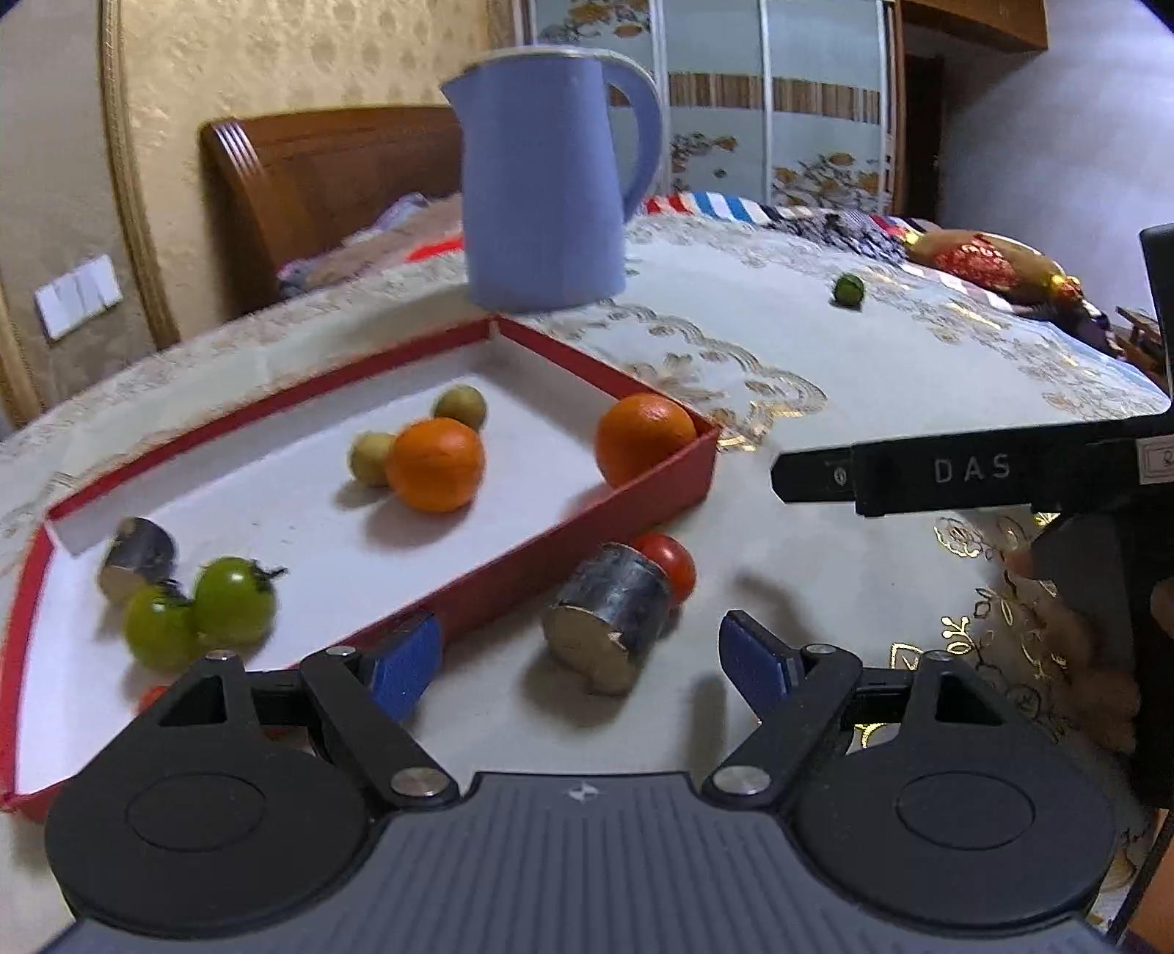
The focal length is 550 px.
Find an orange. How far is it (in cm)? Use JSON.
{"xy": [438, 455], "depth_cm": 22.0}
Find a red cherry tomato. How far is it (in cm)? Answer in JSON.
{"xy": [658, 548], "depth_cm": 18.5}
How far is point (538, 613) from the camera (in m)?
0.194
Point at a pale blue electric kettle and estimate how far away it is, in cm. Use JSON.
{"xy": [548, 210], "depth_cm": 41.4}
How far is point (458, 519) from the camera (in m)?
0.236
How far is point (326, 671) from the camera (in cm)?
8.5
